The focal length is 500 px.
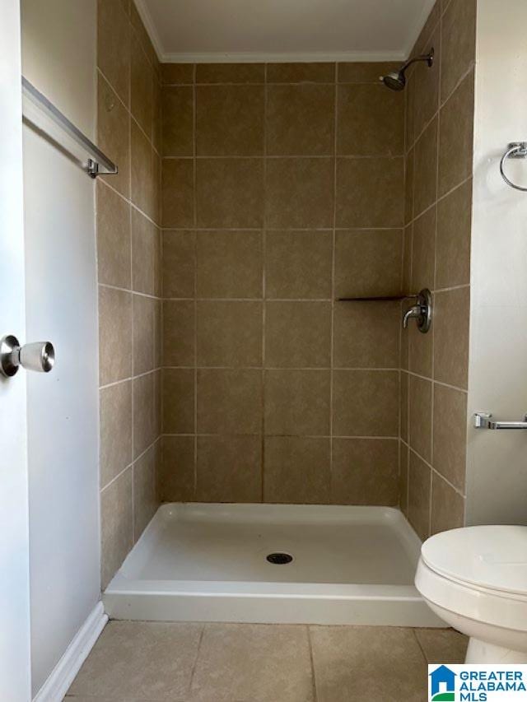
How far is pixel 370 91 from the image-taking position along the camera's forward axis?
239cm

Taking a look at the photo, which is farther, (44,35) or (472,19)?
(472,19)

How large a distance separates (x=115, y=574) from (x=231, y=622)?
449 millimetres

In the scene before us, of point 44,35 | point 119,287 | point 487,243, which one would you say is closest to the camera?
point 44,35

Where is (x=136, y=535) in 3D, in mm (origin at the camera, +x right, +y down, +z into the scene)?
(-519, 752, 2053)

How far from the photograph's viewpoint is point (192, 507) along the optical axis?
2.50 metres

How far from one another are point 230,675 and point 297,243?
1782 mm

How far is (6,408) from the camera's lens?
0.68 metres

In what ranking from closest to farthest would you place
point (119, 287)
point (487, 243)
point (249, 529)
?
1. point (487, 243)
2. point (119, 287)
3. point (249, 529)

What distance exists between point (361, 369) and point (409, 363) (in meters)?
0.25

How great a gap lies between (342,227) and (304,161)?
366 mm

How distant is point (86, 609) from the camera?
1.54 metres

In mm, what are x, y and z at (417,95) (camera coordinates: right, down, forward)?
(663, -1099, 2162)

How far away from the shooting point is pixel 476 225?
1548 mm

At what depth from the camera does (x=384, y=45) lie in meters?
2.32

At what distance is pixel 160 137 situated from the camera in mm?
2410

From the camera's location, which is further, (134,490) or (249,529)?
(249,529)

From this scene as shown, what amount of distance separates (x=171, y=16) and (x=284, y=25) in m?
0.48

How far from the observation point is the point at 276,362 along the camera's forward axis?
247cm

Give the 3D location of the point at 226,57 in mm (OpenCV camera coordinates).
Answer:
(-178, -1394, 2389)

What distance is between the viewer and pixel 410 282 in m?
2.28

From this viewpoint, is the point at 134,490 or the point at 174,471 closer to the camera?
the point at 134,490

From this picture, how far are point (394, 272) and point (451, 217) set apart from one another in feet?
2.31
